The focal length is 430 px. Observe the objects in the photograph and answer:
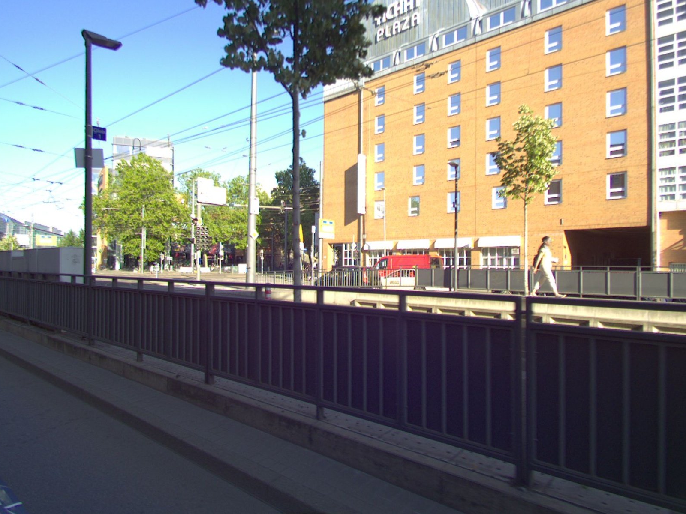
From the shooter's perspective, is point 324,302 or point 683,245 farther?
point 683,245

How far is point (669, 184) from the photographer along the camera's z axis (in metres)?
28.3

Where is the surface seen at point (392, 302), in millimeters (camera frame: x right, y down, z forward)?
(1560, 1397, 13745)

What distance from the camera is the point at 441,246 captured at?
37.5m

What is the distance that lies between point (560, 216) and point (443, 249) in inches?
362

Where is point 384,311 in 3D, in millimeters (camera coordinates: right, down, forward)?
(1266, 1628, 13185)

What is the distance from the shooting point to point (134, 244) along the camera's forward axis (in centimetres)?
7573

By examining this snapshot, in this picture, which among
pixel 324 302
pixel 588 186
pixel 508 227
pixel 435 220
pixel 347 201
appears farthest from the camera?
pixel 347 201

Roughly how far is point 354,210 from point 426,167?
8.82 metres

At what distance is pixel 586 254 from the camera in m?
37.0

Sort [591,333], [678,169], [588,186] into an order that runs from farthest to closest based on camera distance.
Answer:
[588,186] > [678,169] > [591,333]

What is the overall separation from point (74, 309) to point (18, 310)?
3017 mm

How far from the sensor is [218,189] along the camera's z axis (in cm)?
2799

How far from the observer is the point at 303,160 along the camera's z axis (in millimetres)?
4367

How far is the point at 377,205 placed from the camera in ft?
139

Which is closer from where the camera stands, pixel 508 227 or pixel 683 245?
pixel 683 245

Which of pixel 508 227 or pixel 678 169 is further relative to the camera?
pixel 508 227

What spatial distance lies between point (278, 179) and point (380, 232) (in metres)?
39.2

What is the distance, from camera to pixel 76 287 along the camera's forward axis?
6.05 metres

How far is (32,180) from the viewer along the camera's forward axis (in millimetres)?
20758

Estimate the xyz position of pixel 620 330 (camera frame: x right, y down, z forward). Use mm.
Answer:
(6012, 1561, 9687)

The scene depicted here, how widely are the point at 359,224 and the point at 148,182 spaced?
44331 mm

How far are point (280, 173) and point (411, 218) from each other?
42326 mm
